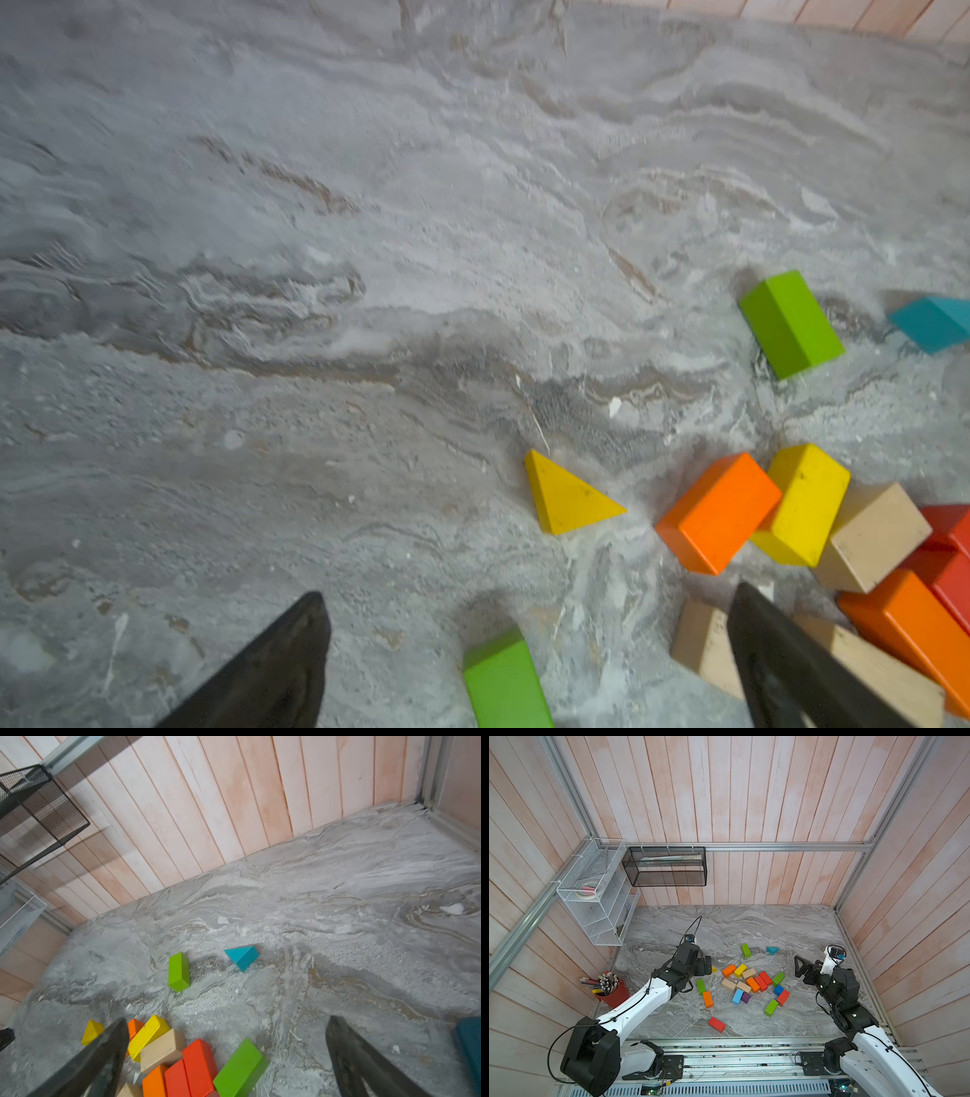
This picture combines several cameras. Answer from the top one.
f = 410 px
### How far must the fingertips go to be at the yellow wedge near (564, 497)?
It's 4 inches.

